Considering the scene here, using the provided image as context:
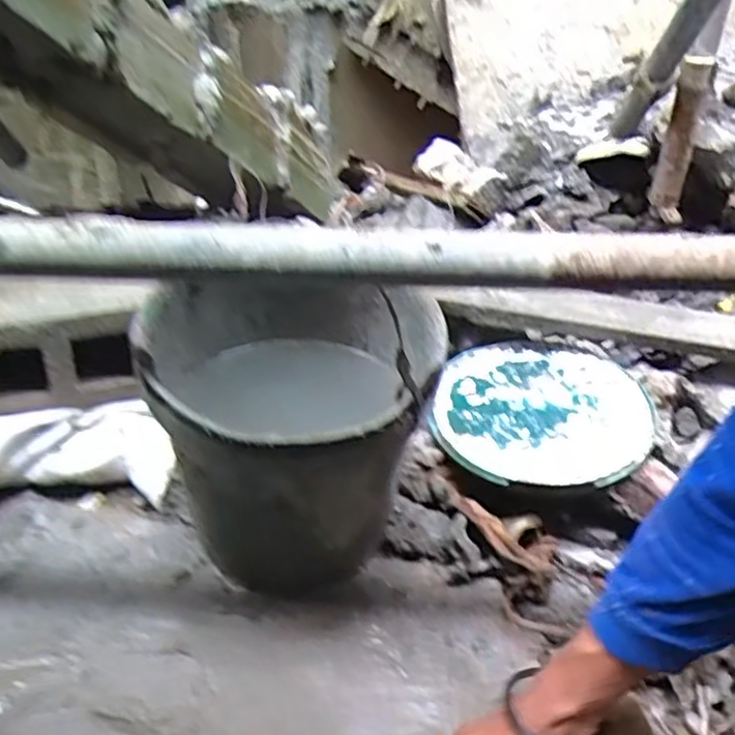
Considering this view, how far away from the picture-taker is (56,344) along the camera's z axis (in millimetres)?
912

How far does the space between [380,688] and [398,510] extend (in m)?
0.234

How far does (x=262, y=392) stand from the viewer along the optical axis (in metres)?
0.865

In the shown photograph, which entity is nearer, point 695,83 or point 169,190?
point 695,83

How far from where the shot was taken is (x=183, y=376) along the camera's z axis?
0.808m

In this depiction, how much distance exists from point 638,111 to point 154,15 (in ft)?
2.809

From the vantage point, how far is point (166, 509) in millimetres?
926

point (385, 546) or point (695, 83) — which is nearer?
point (385, 546)

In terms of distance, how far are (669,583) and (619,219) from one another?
3.330ft

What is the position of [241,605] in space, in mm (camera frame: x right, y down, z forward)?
(-147, 278, 817)

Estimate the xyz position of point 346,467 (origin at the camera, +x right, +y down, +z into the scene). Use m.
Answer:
(-0.020, 0.092, 0.645)

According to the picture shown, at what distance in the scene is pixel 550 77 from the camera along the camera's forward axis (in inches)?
54.59

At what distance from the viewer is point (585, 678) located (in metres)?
0.419

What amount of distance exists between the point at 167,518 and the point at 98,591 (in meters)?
0.138

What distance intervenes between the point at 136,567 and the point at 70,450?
20.3 cm

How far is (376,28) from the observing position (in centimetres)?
154.8

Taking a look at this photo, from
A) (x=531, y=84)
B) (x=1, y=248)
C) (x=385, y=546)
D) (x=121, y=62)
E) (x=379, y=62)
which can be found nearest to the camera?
(x=1, y=248)

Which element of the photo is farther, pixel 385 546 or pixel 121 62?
pixel 121 62

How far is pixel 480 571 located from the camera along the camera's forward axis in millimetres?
852

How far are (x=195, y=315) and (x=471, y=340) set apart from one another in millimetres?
457

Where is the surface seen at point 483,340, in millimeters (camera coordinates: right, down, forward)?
(179, -42, 1076)

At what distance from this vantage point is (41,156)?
174.6cm

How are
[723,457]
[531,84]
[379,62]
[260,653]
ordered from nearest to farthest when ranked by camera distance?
1. [723,457]
2. [260,653]
3. [531,84]
4. [379,62]
